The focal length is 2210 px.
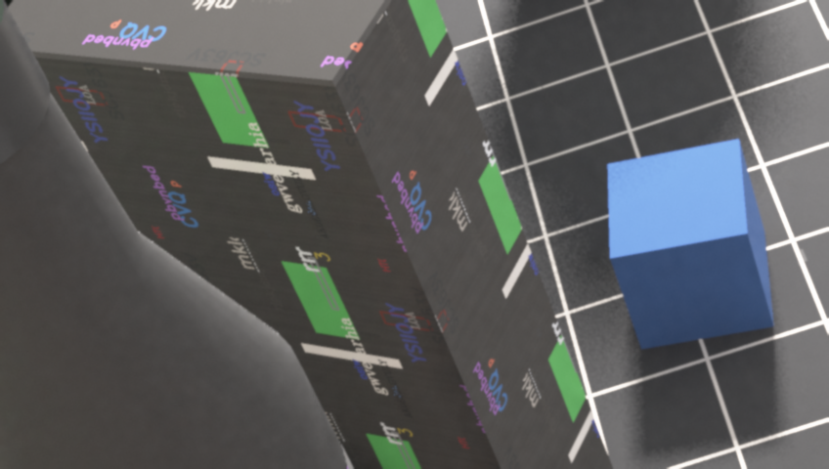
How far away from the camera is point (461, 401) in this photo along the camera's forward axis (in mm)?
468

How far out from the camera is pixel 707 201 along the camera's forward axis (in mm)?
540

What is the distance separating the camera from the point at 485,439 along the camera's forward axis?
47.6 cm

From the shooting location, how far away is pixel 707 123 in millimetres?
610

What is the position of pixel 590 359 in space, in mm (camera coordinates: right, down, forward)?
(45, 32, 562)

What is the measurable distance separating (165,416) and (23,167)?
0.170 ft

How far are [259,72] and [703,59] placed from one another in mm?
242

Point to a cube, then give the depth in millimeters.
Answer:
(688,244), 532 millimeters

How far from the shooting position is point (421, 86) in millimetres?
434

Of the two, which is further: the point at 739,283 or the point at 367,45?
the point at 739,283

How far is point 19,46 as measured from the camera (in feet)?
1.081

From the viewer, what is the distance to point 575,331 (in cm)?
57.0

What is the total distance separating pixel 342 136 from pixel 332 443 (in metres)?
0.060

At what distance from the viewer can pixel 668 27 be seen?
64.4 centimetres

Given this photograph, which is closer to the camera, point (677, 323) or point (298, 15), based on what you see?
point (298, 15)

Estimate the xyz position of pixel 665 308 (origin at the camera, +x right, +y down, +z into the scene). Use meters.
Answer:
(0.062, 0.018, 0.548)

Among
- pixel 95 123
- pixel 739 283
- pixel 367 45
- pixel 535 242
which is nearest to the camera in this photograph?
pixel 367 45

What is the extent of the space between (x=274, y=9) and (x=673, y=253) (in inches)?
5.78
